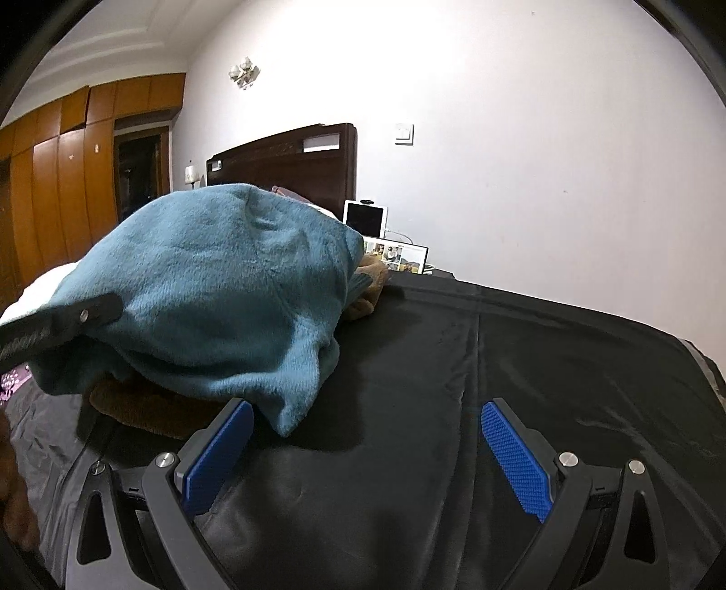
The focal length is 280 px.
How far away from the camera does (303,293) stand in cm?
24.7

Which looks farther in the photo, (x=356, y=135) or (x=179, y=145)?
(x=179, y=145)

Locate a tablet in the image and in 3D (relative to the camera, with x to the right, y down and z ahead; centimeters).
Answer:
(365,218), at (-0.5, -38.7, 101.3)

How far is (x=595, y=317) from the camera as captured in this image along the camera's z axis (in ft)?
1.252

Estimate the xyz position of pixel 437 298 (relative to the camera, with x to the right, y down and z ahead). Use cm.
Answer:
(10.8, -3.5, 41.8)

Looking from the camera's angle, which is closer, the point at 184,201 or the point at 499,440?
the point at 499,440

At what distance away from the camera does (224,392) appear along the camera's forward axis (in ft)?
0.562

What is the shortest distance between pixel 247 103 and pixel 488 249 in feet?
6.159

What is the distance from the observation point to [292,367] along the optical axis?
206 millimetres

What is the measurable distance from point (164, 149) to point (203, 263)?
424.6cm

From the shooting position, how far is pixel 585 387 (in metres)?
0.241

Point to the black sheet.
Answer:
[543,362]

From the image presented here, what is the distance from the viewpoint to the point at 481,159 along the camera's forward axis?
81.5 centimetres

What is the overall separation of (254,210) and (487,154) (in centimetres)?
89.3

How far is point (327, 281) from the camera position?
0.271m

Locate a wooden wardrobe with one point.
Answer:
[60, 181]

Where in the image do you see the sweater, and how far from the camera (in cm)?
(218,290), 18.4 cm

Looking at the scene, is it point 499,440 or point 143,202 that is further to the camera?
point 143,202

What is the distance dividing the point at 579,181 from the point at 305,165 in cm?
123.9

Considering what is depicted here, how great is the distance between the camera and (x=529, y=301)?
422 millimetres

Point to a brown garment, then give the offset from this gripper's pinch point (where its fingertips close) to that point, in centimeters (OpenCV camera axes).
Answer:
(144, 408), offset (-18.0, 3.3, 3.8)

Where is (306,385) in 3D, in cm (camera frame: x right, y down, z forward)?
(-4.2, 4.5, 19.2)
